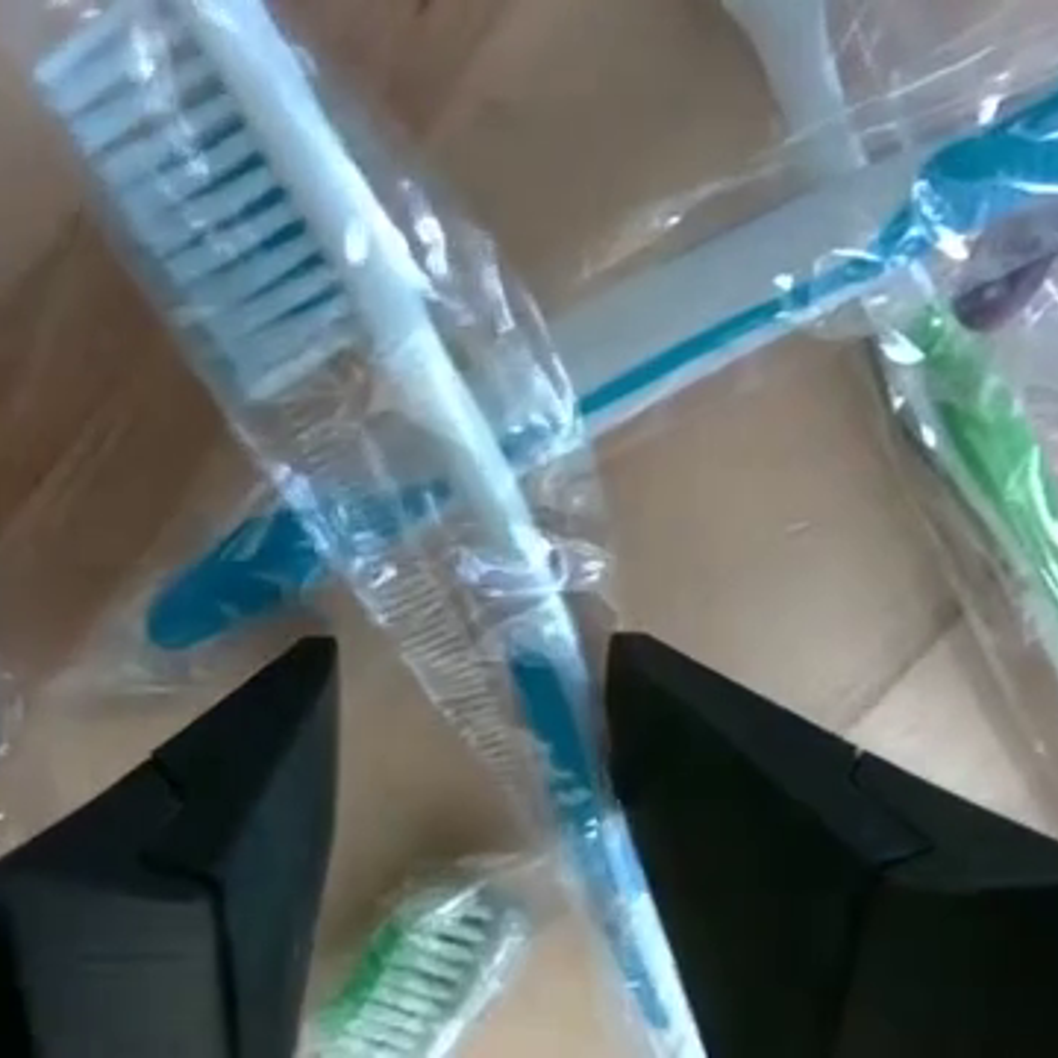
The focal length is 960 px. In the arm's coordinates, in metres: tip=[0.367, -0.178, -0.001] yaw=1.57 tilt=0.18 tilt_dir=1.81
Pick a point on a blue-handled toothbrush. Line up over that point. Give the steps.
Blue-handled toothbrush: at (365, 398)
Spot straight below the gripper: (495, 686)
Gap right in the image ~ -0.017 m
Gap up in the image ~ 0.037 m
Image right, in the arm's axes = (cos(yaw), sin(yaw)) = (cos(1.57), sin(1.57)) = (0.001, 1.000)
Image up, in the arm's axes = (-sin(yaw), cos(yaw)) = (-1.000, 0.001)
Move = gap right * image right + gap up * image up = -0.017 * (0.001, 1.000) + 0.037 * (-1.000, 0.001) = (-0.037, -0.017) m
New position = tip + move = (0.367, -0.178) + (-0.037, -0.017) = (0.330, -0.195) m
Distance to move = sqrt((-0.037)**2 + (-0.017)**2) = 0.041 m
Already lined up (within 0.02 m)? 0.041 >= 0.02, so no
